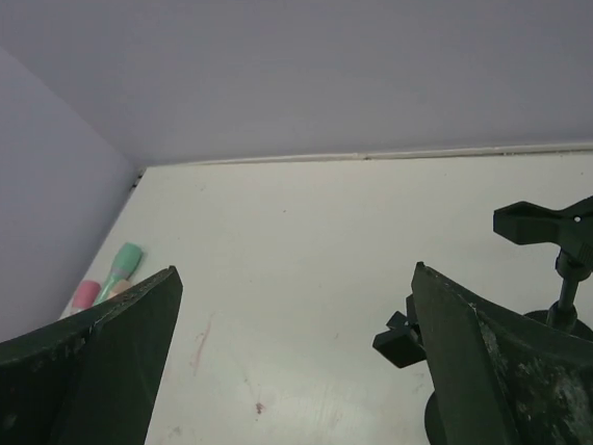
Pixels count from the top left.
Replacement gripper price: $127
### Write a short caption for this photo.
A robot gripper reaches over a white surface with a few pastel items at the left and black equipment at the right.

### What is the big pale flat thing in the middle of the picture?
It is a white surface, which looks like a tabletop.

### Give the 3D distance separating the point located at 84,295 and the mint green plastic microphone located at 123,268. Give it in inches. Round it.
4 inches.

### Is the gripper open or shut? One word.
Open

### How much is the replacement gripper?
The replacement gripper costs $127.

